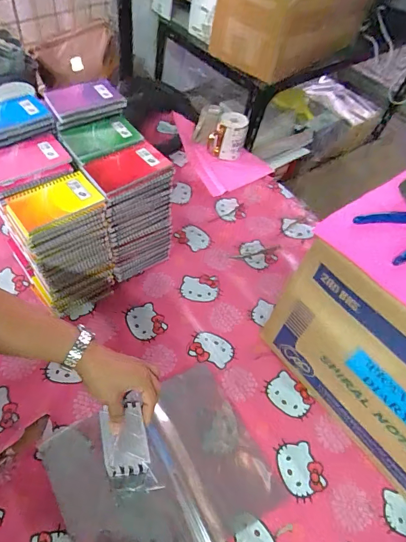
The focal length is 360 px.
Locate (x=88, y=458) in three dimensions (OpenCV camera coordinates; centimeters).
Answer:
(-18.8, 30.5, 52.6)

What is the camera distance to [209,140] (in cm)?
105.5

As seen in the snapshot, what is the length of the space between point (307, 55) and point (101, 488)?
1.15 m

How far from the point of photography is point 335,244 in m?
0.48

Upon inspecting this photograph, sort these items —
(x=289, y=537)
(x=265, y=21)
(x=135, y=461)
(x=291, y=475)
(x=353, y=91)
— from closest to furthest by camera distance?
(x=135, y=461), (x=289, y=537), (x=291, y=475), (x=265, y=21), (x=353, y=91)

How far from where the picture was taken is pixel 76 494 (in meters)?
0.49

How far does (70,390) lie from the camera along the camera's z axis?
584mm

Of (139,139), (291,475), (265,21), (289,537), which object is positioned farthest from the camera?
(265,21)

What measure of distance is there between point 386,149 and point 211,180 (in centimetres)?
104.9

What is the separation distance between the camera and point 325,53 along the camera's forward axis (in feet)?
3.80

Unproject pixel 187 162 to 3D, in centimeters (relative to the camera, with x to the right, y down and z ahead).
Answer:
(-5.8, -28.8, 103.8)

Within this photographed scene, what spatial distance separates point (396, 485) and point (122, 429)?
1.506ft

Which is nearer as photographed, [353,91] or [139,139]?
[139,139]

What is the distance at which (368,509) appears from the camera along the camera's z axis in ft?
1.83

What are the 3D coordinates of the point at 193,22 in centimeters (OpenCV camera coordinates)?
(-4.8, -69.2, 112.9)

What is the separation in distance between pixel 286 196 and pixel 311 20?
14.25 inches

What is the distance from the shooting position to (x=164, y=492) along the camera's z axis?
1.691 feet

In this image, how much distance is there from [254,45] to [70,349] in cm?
92.0

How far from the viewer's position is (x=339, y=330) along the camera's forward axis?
534mm

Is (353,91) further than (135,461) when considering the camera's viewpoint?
Yes

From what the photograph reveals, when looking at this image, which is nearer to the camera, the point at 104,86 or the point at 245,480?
the point at 245,480

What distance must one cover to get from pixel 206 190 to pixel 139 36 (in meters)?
0.66

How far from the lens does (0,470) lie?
48.2cm
